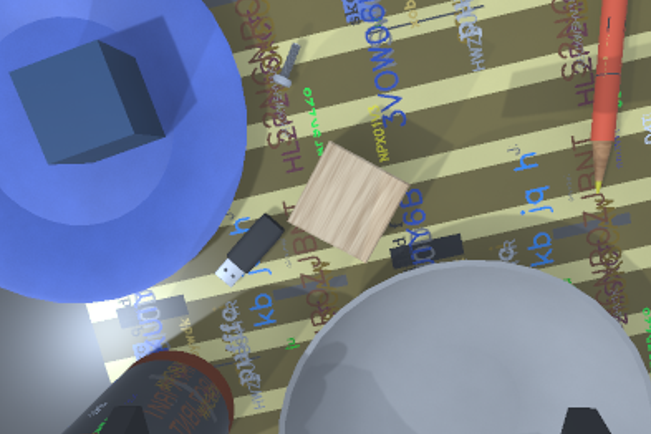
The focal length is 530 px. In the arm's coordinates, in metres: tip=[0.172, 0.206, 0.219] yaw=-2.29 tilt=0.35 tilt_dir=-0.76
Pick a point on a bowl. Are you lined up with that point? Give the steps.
Bowl: pixel (456, 418)
Where the gripper would land: (347, 259)
Error right in the image ≈ 0.062 m
Error up in the image ≈ -0.092 m
Image right, in the arm's axes = (cos(yaw), sin(yaw)) = (cos(-2.29), sin(-2.29)) = (-0.659, -0.752)
Image up, in the arm's axes = (-sin(yaw), cos(yaw)) = (0.752, -0.659)
Move = error right × image right + error up × image up = 0.062 × (-0.659, -0.752) + (-0.092) × (0.752, -0.659) = (-0.110, 0.014) m
Goal = tip + move = (0.172, 0.206) + (-0.110, 0.014) = (0.062, 0.220) m
Distance to move = √((-0.110)² + 0.014²) = 0.111 m
Lined up (within 0.02 m)? 0.111 ≥ 0.02, so no
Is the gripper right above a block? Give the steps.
Block: pixel (86, 103)
Where the gripper would land: (347, 259)
Error right in the image ≈ -0.116 m
Error up in the image ≈ 0.079 m
Image right, in the arm's axes = (cos(yaw), sin(yaw)) = (cos(-2.29), sin(-2.29)) = (-0.659, -0.752)
Image up, in the arm's axes = (-sin(yaw), cos(yaw)) = (0.752, -0.659)
Move = error right × image right + error up × image up = -0.116 × (-0.659, -0.752) + 0.079 × (0.752, -0.659) = (0.136, 0.035) m
Goal = tip + move = (0.172, 0.206) + (0.136, 0.035) = (0.308, 0.241) m
Distance to move = √(0.136² + 0.035²) = 0.140 m
Lined up (within 0.02 m)? 0.140 ≥ 0.02, so no
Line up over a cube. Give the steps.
Cube: pixel (348, 202)
Where the gripper would land: (347, 259)
Error right in the image ≈ 0.000 m
Error up in the image ≈ 0.035 m
Image right, in the arm's axes = (cos(yaw), sin(yaw)) = (cos(-2.29), sin(-2.29)) = (-0.659, -0.752)
Image up, in the arm's axes = (-sin(yaw), cos(yaw)) = (0.752, -0.659)
Move = error right × image right + error up × image up = 0.000 × (-0.659, -0.752) + 0.035 × (0.752, -0.659) = (0.026, -0.023) m
Goal = tip + move = (0.172, 0.206) + (0.026, -0.023) = (0.198, 0.183) m
Distance to move = √(0.026² + (-0.023)²) = 0.035 m
Lined up to begin with (within 0.02 m)? 0.035 ≥ 0.02, so no
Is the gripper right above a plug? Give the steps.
Plug: pixel (250, 249)
Where the gripper would land: (347, 259)
Error right in the image ≈ -0.052 m
Error up in the image ≈ 0.008 m
Image right, in the arm's axes = (cos(yaw), sin(yaw)) = (cos(-2.29), sin(-2.29)) = (-0.659, -0.752)
Image up, in the arm's axes = (-sin(yaw), cos(yaw)) = (0.752, -0.659)
Move = error right × image right + error up × image up = -0.052 × (-0.659, -0.752) + 0.008 × (0.752, -0.659) = (0.040, 0.034) m
Goal = tip + move = (0.172, 0.206) + (0.040, 0.034) = (0.212, 0.240) m
Distance to move = √(0.040² + 0.034²) = 0.052 m
Lined up (within 0.02 m)? 0.052 ≥ 0.02, so no
